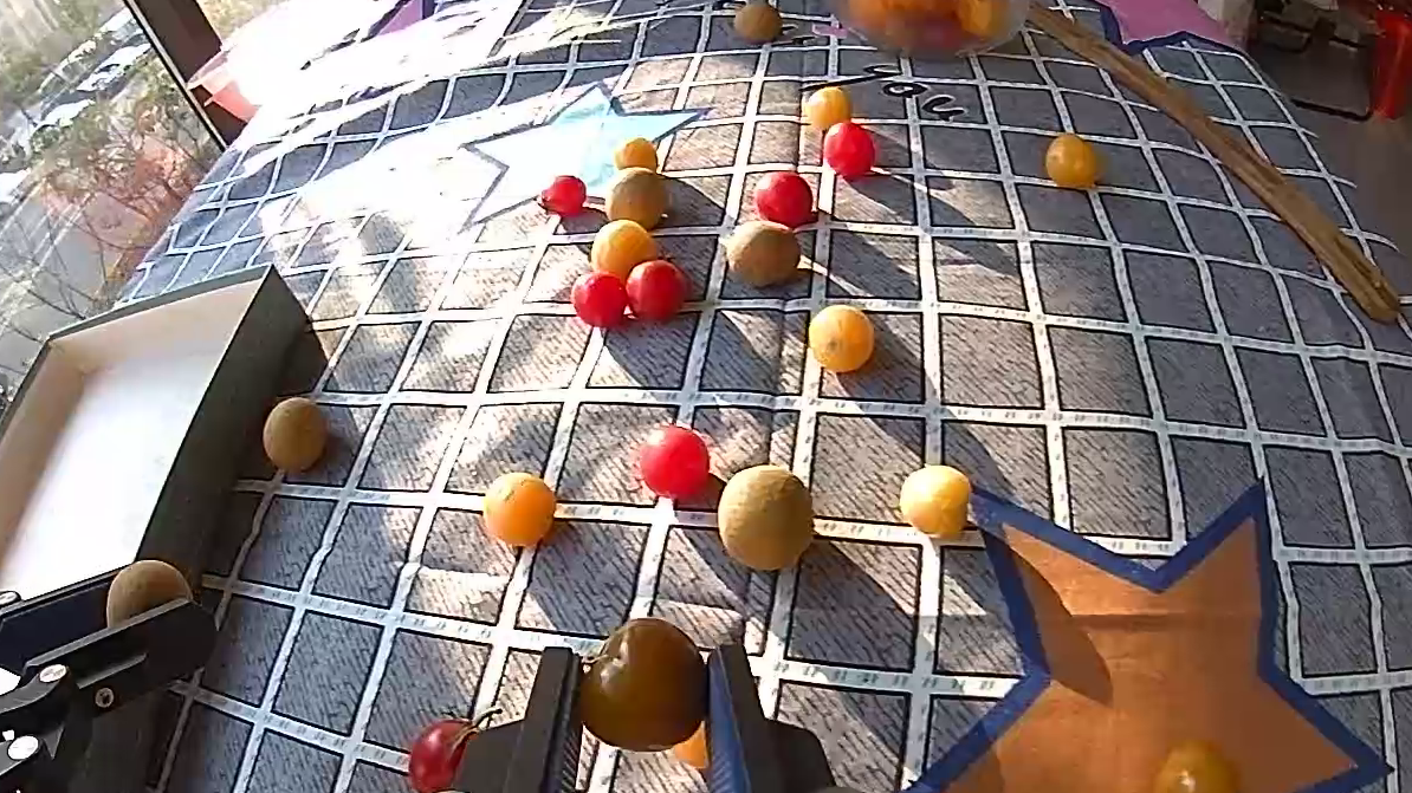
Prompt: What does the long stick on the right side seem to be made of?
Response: It seems to be made of wood.

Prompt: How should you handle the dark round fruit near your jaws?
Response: Grip it gently with just enough force to hold it, so its skin doesn't split.

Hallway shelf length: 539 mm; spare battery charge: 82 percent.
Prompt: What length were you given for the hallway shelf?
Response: 539 mm

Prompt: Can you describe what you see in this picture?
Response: Small red, orange and brown round fruits are scattered over a sunlit checked cloth with star designs, with an open box on the left, a wooden stick on the right and black gripper jaws in front.

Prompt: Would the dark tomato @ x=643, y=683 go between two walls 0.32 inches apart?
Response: No

